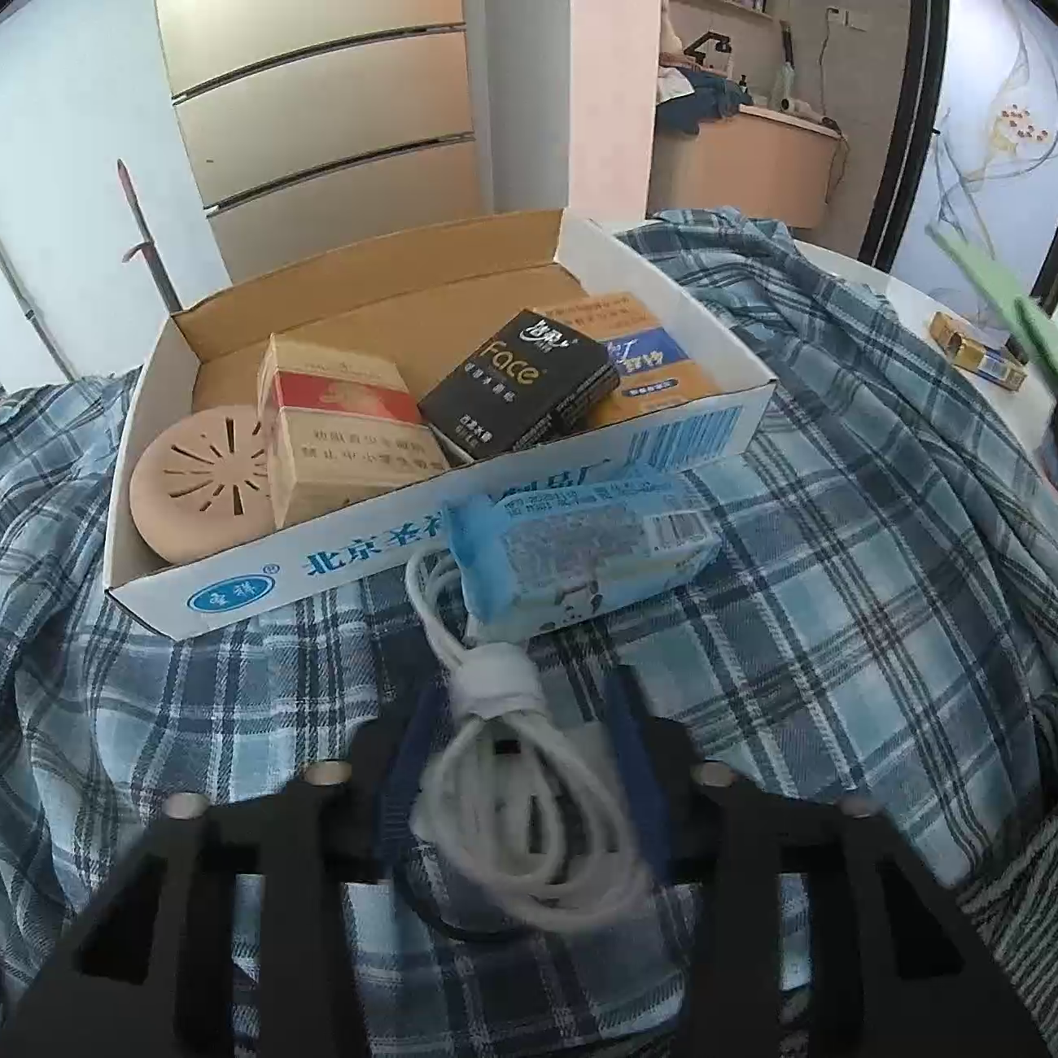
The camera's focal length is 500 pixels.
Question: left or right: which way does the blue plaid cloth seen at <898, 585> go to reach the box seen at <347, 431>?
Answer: left

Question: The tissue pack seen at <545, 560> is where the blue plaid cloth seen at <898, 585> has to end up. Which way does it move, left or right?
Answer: left

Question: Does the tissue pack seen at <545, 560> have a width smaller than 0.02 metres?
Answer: nope

